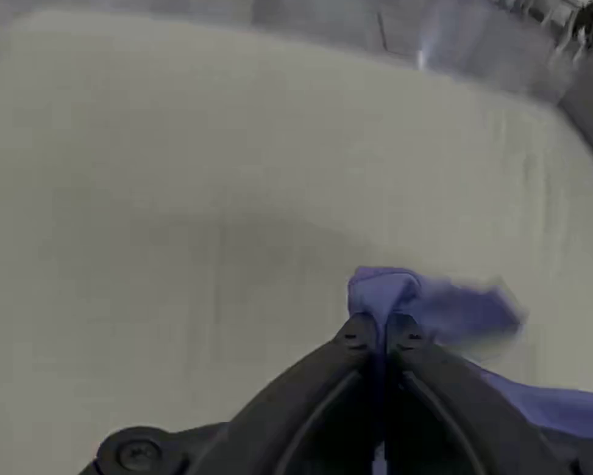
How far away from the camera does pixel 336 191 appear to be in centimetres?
59.1

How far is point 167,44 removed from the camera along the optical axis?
30.38 inches

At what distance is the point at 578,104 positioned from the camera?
0.901 m

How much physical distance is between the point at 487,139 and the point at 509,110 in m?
0.272

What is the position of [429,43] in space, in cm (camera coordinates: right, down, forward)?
(107.1, -162.1, 241.4)

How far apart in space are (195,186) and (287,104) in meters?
0.291

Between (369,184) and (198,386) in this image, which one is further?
(369,184)

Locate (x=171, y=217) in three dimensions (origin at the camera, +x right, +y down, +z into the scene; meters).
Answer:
(-0.190, -0.024, 0.511)

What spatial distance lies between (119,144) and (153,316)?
32.1cm

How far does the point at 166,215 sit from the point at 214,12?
2109mm

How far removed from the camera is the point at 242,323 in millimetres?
445

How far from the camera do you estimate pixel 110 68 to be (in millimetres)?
680

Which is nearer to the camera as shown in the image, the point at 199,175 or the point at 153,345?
the point at 153,345

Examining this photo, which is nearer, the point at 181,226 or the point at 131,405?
the point at 131,405

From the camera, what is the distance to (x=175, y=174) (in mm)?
556

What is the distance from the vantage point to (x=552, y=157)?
31.16 inches

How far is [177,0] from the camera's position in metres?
2.032

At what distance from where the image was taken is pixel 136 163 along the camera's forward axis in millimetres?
552

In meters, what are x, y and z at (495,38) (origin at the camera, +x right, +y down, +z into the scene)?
(2.242, -2.290, 3.059)

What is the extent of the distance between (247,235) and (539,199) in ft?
2.156

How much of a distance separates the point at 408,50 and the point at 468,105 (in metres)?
1.699
